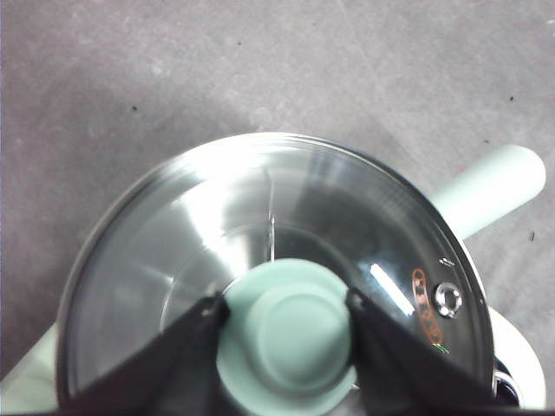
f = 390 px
- distance from camera to the spot at pixel [369, 257]: 170 mm.
- the lid knob near [290, 328] z distance from camera: 105 mm.
- farther object (the spot at pixel [367, 179] | the spot at pixel [96, 240]): The spot at pixel [367, 179].
- the spot at pixel [401, 232] z distance from camera: 165 mm.
